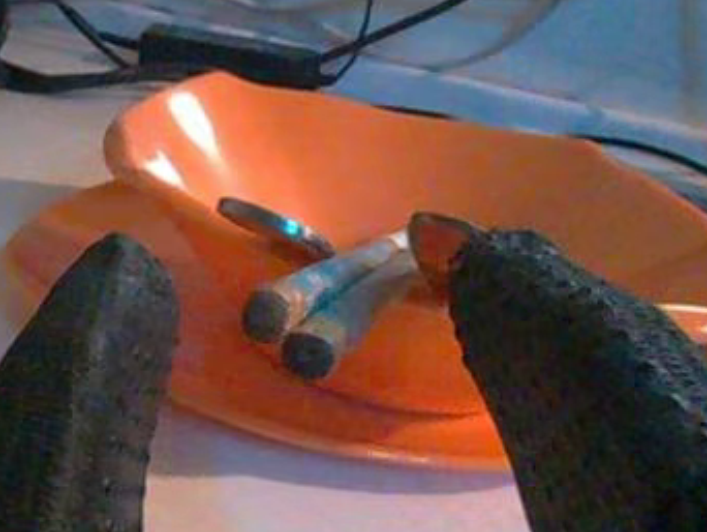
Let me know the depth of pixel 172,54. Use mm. 582
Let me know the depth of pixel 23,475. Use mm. 62
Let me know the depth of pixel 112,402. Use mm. 72
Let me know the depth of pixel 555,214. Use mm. 318
